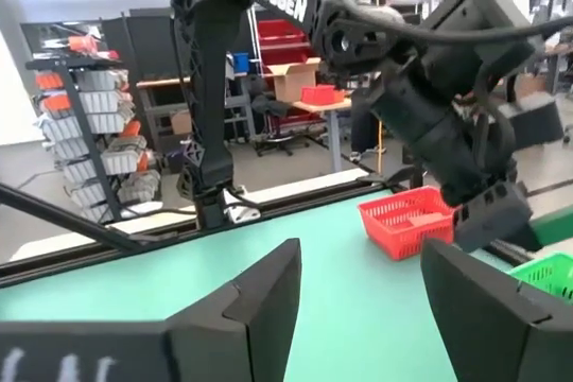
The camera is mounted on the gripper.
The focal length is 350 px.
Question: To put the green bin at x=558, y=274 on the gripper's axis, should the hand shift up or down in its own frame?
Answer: Go down.

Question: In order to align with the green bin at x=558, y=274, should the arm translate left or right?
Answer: The answer is right.

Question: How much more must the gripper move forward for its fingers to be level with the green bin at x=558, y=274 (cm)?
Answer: 24.2 cm.

